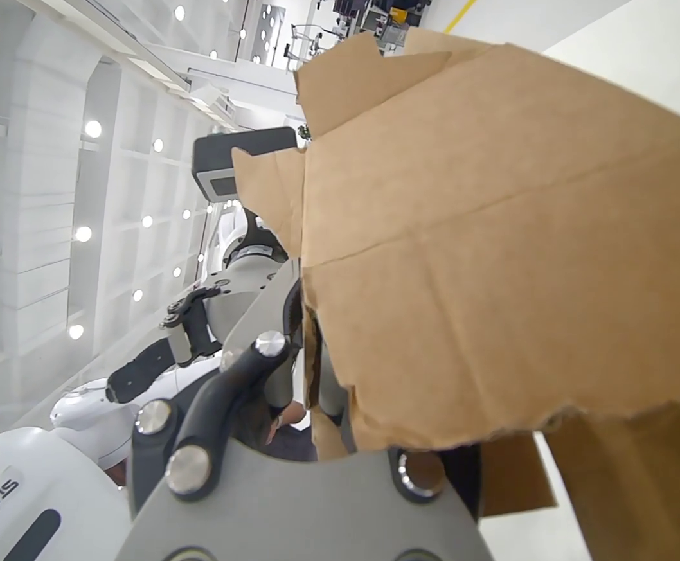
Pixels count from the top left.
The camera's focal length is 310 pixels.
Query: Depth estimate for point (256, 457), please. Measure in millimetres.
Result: 62 millimetres.
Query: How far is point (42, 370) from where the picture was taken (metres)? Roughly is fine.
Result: 3.90 metres.
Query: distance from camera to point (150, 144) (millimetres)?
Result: 5084 millimetres.
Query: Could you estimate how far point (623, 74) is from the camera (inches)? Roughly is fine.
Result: 10 inches.
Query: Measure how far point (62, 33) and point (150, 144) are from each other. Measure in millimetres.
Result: 2087 millimetres.
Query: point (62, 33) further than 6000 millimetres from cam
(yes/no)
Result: No.
